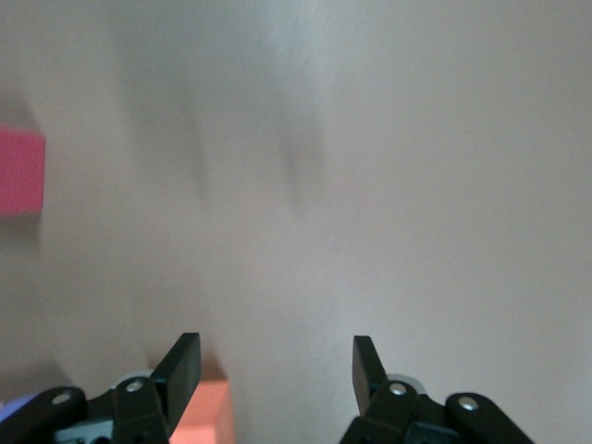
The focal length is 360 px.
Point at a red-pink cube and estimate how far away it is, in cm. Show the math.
Position in the image: (21, 147)
Edge pixels: (22, 130), (22, 214)
Size in the image = 214 - 130 = 84 px
True size ≈ 6.4 cm
Distance = focal length × true size / size in the image = 360 × 6.4 / 84 = 27.4 cm
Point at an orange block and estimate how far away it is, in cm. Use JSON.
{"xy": [206, 423], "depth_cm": 26.7}
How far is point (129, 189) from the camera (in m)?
0.30
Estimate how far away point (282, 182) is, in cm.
30.0
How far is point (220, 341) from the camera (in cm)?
31.6
